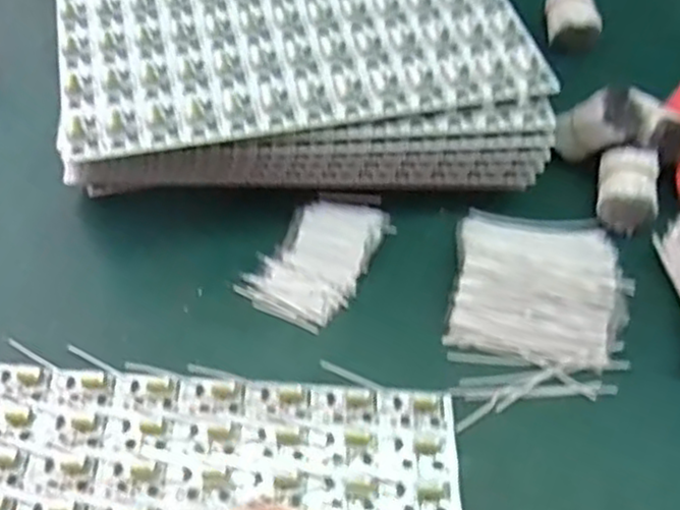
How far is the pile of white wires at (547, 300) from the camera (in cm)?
43.0
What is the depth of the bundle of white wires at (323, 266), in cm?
44.6
